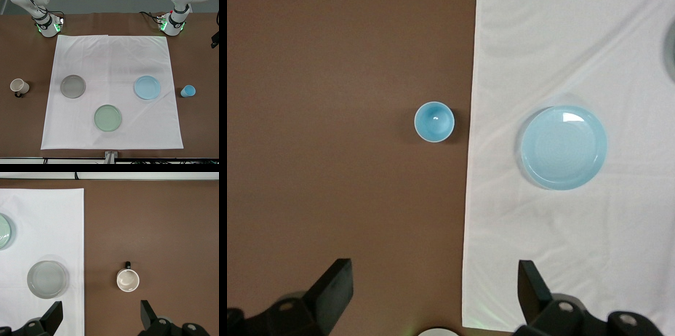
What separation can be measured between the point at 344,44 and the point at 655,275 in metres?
0.886

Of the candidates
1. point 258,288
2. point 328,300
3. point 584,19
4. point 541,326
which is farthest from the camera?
point 258,288

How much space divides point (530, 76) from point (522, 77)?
15 millimetres

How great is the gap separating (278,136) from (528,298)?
68.1 cm

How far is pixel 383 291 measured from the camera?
695mm

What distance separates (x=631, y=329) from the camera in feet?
0.293

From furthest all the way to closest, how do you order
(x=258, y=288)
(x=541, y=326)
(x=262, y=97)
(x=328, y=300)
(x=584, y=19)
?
(x=258, y=288) → (x=262, y=97) → (x=584, y=19) → (x=328, y=300) → (x=541, y=326)

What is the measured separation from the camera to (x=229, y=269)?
2.299ft

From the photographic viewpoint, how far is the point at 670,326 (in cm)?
67.7

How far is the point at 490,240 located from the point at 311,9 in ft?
2.107

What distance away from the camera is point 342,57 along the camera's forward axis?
607mm

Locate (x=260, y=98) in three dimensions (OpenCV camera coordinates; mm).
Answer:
(-425, -155, 628)

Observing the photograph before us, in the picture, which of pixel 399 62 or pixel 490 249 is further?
pixel 490 249

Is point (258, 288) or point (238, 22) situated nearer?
point (238, 22)

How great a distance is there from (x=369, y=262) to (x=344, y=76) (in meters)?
0.435

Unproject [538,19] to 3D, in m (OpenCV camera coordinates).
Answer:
(0.181, -0.307, 0.579)

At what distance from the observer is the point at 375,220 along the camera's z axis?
26.17 inches

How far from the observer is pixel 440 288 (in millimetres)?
687

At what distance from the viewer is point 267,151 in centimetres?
64.7

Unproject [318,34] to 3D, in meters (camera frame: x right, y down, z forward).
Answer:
(-0.284, -0.285, 0.601)

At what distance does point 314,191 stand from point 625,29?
76.4cm

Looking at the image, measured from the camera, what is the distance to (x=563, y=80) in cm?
59.6
